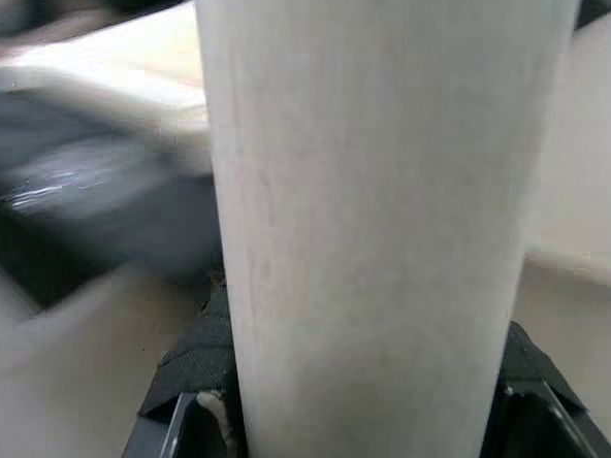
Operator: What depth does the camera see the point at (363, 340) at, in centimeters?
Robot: Somewhere near 5.3 cm.
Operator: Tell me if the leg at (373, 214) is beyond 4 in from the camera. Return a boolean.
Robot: false
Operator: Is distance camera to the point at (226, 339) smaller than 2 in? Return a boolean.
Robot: false
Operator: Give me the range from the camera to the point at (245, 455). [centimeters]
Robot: The camera is 6.5 cm from the point at (245, 455).
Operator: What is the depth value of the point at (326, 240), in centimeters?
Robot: That's 5.3 cm.
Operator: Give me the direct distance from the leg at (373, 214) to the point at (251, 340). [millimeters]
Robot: Around 24 mm, point to point.
